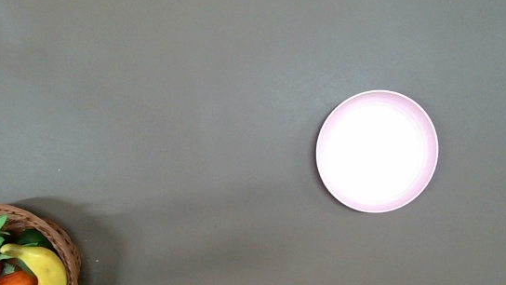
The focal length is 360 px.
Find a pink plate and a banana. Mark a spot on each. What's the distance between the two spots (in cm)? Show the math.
Pink plate: at (378, 146), depth ≈ 58.9 cm
Banana: at (45, 264), depth ≈ 52.4 cm
Offset across the image ≈ 53.8 cm
Depth offset = 58.9 - 52.4 = 6.5 cm
Distance = √(offset across the image² + depth offset²) = √(53.8² + 6.5²) = 54.2 cm
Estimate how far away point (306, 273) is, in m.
0.632
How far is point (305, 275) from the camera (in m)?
0.632
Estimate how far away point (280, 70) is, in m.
0.586
